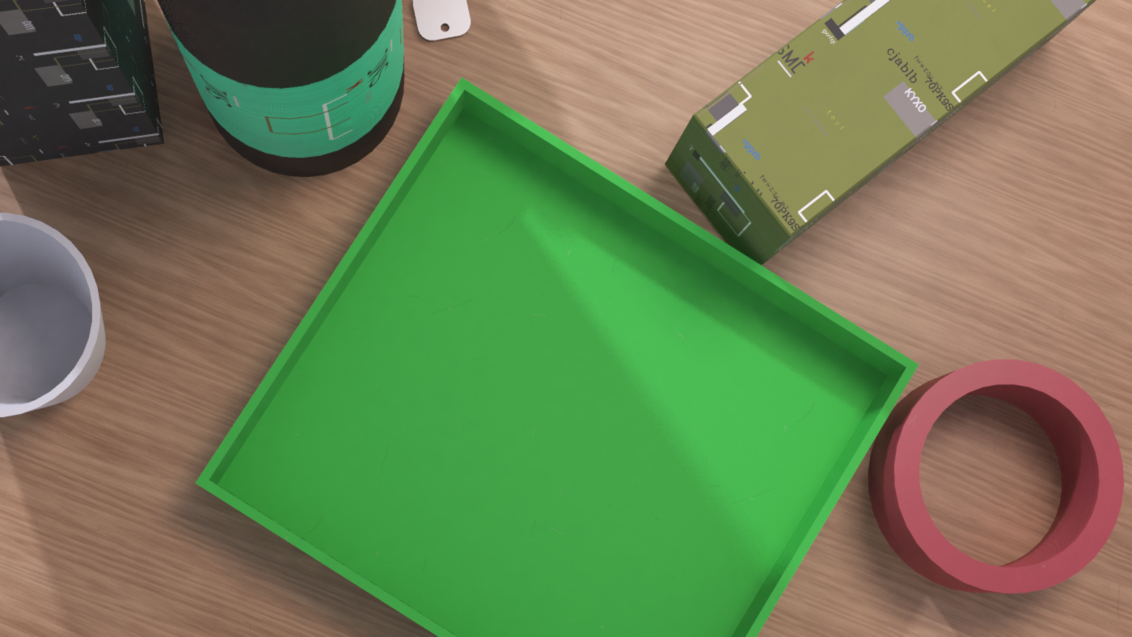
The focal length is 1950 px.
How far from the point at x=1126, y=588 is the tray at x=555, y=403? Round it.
0.26 meters
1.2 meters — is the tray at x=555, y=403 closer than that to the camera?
yes
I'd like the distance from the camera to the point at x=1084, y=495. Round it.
0.82 meters
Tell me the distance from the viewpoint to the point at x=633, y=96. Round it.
0.87 meters
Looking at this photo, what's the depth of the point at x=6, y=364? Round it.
0.83 meters
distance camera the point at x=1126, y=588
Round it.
0.85 meters
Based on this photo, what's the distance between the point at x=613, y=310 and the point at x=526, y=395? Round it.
0.05 meters
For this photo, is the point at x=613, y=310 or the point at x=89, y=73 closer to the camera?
the point at x=89, y=73
